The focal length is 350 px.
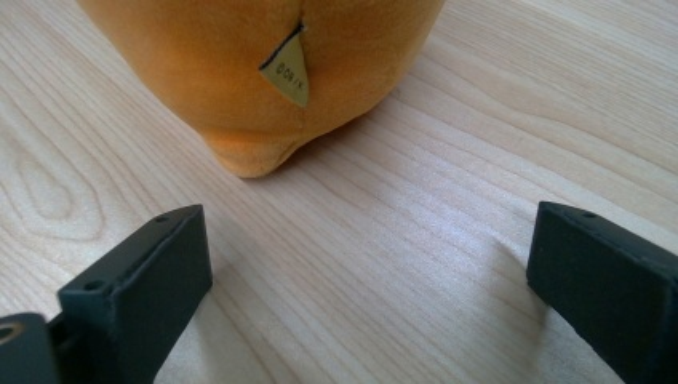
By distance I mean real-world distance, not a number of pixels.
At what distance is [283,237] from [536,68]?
0.120m

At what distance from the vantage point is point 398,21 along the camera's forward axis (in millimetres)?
71

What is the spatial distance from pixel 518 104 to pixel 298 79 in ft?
0.313

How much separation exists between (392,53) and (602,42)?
0.402 feet

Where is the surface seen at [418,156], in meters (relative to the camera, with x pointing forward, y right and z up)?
(0.120, 0.028, 0.013)

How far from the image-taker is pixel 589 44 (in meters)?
0.145

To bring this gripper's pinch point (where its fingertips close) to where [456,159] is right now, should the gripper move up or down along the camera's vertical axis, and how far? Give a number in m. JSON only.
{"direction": "up", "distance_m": 0.020}

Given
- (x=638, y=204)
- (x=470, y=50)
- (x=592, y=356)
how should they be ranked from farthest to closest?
1. (x=470, y=50)
2. (x=638, y=204)
3. (x=592, y=356)

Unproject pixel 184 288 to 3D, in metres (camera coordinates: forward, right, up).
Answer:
(0.075, -0.033, -0.021)

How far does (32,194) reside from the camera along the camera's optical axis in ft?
0.369

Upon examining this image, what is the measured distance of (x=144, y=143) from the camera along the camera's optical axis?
0.400ft

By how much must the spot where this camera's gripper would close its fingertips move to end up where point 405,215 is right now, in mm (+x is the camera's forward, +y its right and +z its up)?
(-3, 12, 1)

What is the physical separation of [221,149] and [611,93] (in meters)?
0.145

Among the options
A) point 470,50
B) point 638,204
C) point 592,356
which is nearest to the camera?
point 592,356

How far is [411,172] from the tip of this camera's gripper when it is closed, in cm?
2.3

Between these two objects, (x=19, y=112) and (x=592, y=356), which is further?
(x=19, y=112)

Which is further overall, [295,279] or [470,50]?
[470,50]

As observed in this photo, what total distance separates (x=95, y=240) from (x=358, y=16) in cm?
10.0

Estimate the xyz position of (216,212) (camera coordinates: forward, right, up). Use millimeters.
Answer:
(110, -38, -6)

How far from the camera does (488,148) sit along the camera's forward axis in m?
0.121

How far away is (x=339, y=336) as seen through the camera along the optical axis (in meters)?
0.093

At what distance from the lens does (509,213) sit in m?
0.110

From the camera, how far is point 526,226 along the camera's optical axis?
10.8cm

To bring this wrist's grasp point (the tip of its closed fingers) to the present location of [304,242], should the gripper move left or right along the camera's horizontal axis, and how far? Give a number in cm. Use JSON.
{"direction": "left", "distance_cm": 1.9}

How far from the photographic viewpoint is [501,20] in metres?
0.152

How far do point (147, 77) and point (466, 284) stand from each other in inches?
3.81
